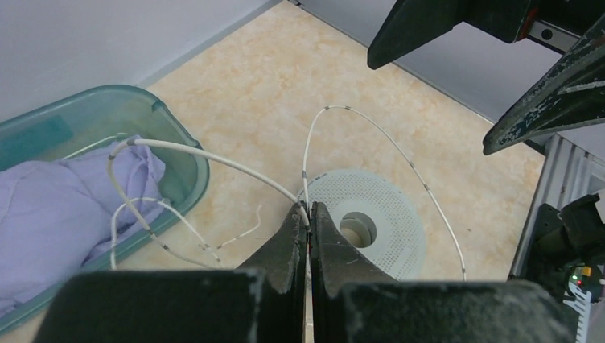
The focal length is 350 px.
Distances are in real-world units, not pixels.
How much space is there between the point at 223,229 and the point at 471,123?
565 millimetres

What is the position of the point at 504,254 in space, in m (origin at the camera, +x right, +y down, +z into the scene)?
(0.345, 0.141, 0.587)

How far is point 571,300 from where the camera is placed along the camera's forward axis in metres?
0.556

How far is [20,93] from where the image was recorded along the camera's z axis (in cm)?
49.0

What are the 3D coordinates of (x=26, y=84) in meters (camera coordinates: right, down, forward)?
(-0.389, -0.122, 0.490)

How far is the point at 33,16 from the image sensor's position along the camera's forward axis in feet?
1.467

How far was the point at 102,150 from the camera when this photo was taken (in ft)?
1.610

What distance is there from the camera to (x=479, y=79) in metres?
0.785

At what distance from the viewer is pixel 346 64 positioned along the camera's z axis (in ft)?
2.530

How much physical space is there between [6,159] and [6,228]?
147 mm

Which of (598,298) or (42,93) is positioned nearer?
(42,93)

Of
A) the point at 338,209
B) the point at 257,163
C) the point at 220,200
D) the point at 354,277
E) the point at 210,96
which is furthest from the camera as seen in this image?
the point at 210,96

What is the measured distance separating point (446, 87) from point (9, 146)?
0.863 metres

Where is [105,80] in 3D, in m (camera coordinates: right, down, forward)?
(-0.338, -0.156, 0.598)

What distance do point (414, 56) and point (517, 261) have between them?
0.515 m

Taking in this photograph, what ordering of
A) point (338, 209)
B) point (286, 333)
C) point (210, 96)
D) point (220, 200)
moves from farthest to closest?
point (210, 96) > point (220, 200) > point (338, 209) > point (286, 333)

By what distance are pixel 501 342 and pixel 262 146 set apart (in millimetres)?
596

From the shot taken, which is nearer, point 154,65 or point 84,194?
point 84,194

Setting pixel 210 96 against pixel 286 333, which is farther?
pixel 210 96

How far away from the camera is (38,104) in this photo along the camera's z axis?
0.522 metres

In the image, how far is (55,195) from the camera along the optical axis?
413 millimetres

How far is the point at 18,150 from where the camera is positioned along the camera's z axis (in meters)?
0.487

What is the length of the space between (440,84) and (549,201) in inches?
14.30
